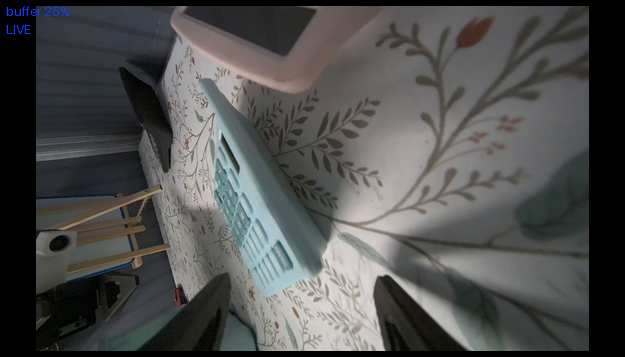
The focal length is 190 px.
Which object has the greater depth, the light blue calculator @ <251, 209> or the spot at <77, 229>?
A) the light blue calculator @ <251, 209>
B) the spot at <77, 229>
B) the spot at <77, 229>
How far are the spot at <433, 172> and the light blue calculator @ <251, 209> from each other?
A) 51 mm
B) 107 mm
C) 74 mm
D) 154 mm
B) 107 mm
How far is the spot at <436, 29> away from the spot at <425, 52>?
7 mm.
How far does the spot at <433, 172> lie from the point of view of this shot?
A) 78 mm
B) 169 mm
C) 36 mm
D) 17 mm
A) 78 mm
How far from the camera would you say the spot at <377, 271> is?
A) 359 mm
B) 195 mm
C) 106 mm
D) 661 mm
C) 106 mm
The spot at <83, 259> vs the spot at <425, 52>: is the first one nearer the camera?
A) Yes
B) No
B) No
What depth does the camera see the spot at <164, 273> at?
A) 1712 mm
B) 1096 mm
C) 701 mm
C) 701 mm
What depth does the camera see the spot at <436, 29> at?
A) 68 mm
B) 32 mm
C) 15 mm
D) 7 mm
A) 68 mm
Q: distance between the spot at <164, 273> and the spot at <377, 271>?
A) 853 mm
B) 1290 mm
A) 853 mm
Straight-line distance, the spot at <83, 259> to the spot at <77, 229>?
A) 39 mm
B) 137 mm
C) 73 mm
C) 73 mm
